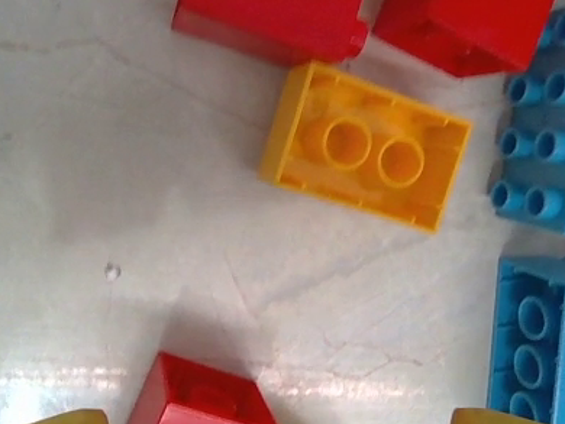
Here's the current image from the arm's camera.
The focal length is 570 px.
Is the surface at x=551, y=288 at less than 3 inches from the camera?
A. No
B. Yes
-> A.
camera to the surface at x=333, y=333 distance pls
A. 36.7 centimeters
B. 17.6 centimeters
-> B.
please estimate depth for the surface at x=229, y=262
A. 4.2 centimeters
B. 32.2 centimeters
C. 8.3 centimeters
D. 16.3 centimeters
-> D.
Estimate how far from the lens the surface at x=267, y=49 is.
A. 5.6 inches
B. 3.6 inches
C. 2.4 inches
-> A.
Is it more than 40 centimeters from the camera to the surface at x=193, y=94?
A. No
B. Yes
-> A.
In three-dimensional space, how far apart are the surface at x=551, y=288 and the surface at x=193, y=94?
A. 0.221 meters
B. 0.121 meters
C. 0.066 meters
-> B.
